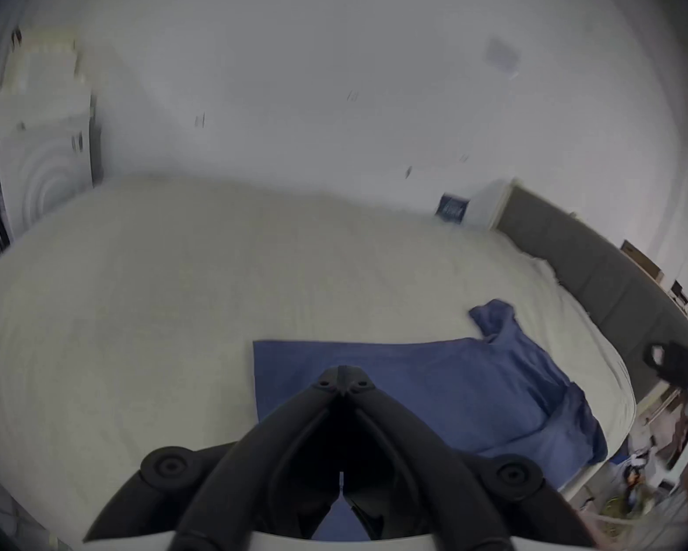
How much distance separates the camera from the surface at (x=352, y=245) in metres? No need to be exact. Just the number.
0.71

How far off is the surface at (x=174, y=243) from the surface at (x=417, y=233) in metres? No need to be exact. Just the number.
0.80

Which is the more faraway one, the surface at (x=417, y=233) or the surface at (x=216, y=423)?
surface at (x=417, y=233)

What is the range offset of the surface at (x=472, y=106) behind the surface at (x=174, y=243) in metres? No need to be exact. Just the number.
0.39

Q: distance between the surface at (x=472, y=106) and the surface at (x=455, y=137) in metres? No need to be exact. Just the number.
0.19

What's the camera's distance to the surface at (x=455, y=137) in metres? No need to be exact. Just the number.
1.00

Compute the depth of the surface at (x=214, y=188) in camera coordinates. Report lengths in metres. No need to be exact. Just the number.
0.88

